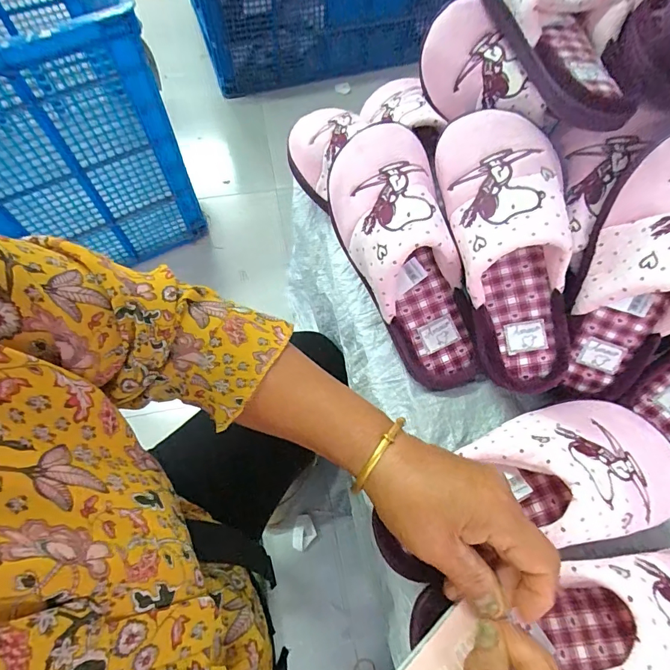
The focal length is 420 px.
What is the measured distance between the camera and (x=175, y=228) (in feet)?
3.398

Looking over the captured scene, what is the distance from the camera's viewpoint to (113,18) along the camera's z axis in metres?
0.599

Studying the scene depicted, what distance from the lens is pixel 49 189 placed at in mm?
784

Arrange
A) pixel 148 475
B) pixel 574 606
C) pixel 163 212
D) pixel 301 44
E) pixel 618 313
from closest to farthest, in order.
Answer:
pixel 148 475 < pixel 574 606 < pixel 618 313 < pixel 163 212 < pixel 301 44

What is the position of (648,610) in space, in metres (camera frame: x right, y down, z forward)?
(0.182, 0.160, 0.242)

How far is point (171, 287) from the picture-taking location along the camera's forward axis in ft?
0.991

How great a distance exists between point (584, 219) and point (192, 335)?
1.104ft

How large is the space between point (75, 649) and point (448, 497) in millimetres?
194

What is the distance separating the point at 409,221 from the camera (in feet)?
1.088

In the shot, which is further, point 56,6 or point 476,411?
point 56,6

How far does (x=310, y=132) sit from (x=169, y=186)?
58.6 centimetres

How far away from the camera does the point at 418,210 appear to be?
33.5cm

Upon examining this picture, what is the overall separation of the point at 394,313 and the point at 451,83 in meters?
0.230

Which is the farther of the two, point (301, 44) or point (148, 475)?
point (301, 44)

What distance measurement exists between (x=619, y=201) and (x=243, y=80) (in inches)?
53.70

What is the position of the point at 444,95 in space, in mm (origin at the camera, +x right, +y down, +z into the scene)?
(106, -233, 407)

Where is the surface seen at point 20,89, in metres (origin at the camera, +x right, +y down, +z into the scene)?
(-0.473, -0.369, 0.628)

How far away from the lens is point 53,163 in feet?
2.466

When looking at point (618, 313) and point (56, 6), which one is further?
point (56, 6)

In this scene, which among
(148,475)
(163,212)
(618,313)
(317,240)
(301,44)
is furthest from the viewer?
(301,44)

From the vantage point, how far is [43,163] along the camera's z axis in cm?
74.3

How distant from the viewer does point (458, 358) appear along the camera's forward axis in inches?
15.06

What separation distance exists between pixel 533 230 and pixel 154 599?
13.24 inches
